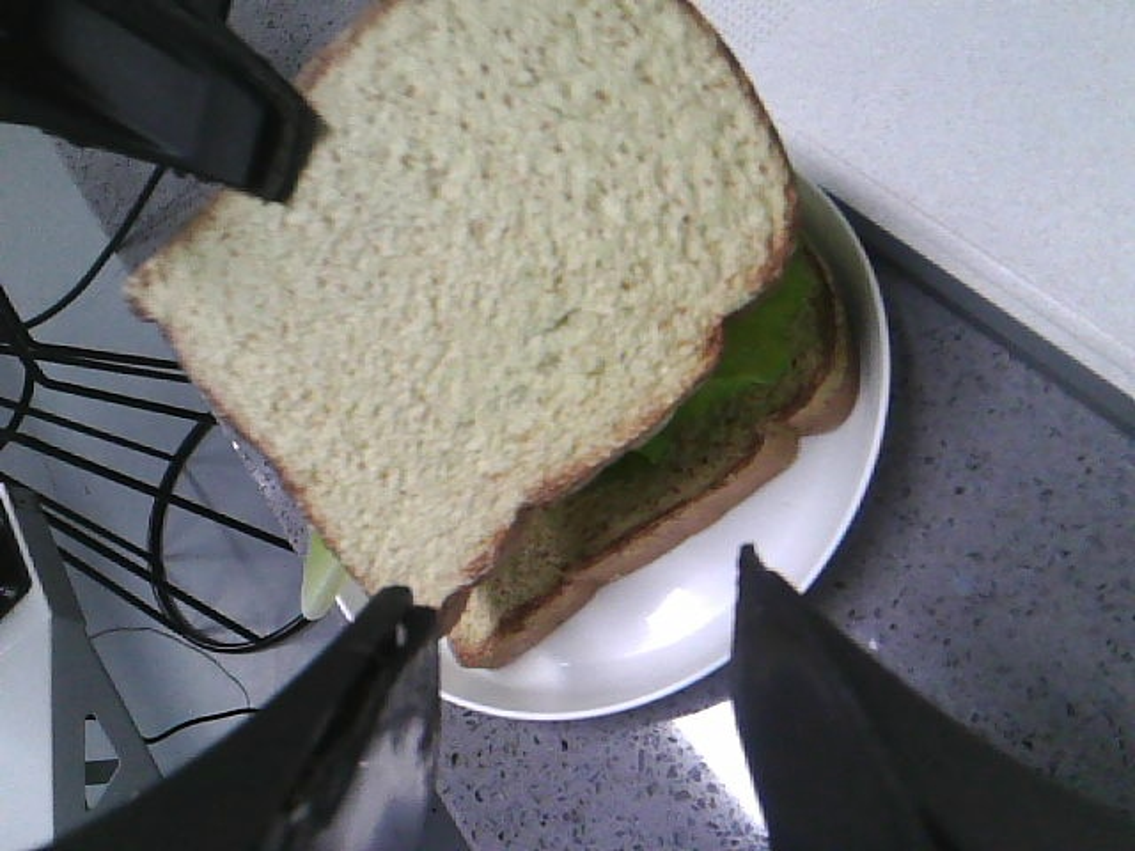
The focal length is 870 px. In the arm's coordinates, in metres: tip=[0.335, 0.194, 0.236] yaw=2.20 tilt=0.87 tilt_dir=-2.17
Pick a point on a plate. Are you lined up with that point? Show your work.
Plate: pixel (651, 633)
Going straight down, the gripper lands at: (769, 727)
Offset right in the image ≈ -0.027 m
Offset up in the image ≈ 0.023 m
Image right, in the arm's axes = (cos(yaw), sin(yaw)) = (cos(2.20), sin(2.20)) = (-0.589, 0.808)
Image up, in the arm's axes = (-sin(yaw), cos(yaw)) = (-0.808, -0.589)
Move = offset right × image right + offset up × image up = -0.027 × (-0.589, 0.808) + 0.023 × (-0.808, -0.589) = (-0.003, -0.035) m
Target = tip + move = (0.335, 0.194) + (-0.003, -0.035) = (0.332, 0.159) m
Length of the move = √((-0.003)² + (-0.035)²) = 0.035 m
Lined up (within 0.02 m)? 0.035 ≥ 0.02, so no
